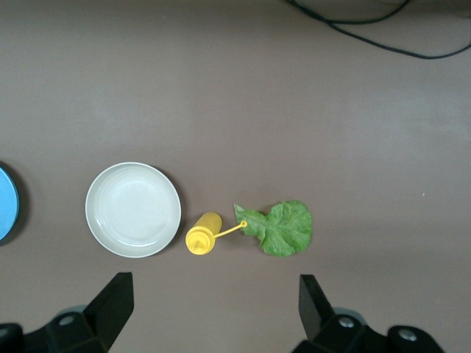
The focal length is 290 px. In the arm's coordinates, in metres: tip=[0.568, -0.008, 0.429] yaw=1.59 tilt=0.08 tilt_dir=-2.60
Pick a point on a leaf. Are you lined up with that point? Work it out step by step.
Leaf: at (283, 231)
Going straight down, the gripper lands at: (238, 196)
Gap right in the image ≈ 0.091 m
Gap up in the image ≈ -0.070 m
Image right, in the arm's axes = (cos(yaw), sin(yaw)) = (cos(1.59), sin(1.59)) = (-0.019, 1.000)
Image up, in the arm's axes = (-sin(yaw), cos(yaw)) = (-1.000, -0.019)
Move = gap right × image right + gap up × image up = 0.091 × (-0.019, 1.000) + (-0.070) × (-1.000, -0.019) = (0.068, 0.092) m
Goal = tip + move = (0.568, -0.008) + (0.068, 0.092) = (0.636, 0.084) m
Length of the move = √(0.068² + 0.092²) = 0.114 m
Lined up (within 0.02 m)? 0.114 ≥ 0.02, so no
